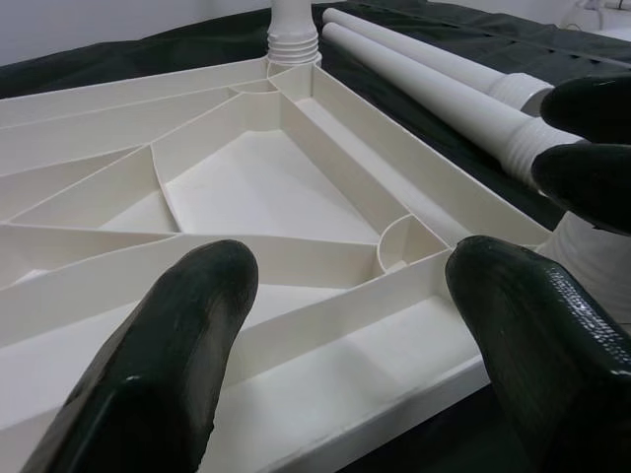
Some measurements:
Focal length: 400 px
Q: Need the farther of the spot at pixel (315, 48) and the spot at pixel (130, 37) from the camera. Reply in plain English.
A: It would be the spot at pixel (130, 37).
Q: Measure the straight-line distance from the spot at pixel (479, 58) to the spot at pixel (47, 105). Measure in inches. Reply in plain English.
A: Close to 16.9 inches.
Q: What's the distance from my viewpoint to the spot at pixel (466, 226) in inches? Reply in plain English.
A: Approximately 9.5 inches.
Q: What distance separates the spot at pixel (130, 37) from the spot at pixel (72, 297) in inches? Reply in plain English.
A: 17.1 inches or so.
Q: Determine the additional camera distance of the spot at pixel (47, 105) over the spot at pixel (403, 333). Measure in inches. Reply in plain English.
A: That's about 4.8 inches.
